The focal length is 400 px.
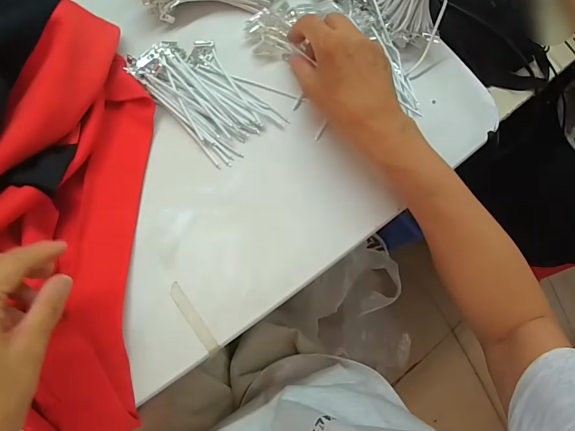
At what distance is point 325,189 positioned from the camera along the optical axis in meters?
0.340

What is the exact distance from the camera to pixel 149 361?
0.282 meters

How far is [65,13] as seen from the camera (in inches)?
10.51

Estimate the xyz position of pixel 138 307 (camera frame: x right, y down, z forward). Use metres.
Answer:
(-0.116, 0.071, 0.291)

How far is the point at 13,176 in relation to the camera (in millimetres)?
255

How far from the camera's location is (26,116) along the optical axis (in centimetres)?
25.2

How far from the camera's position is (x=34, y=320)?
18.1cm

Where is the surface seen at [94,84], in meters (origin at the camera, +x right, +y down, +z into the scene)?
(-0.155, -0.118, 0.297)

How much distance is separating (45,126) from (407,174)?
0.924ft

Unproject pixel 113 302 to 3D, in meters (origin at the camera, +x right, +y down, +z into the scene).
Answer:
(-0.129, 0.063, 0.272)

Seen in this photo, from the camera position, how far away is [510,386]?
25.9 cm

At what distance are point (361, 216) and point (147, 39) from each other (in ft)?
0.887

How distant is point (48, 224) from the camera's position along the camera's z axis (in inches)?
10.97

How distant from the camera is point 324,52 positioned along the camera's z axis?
29.2 cm
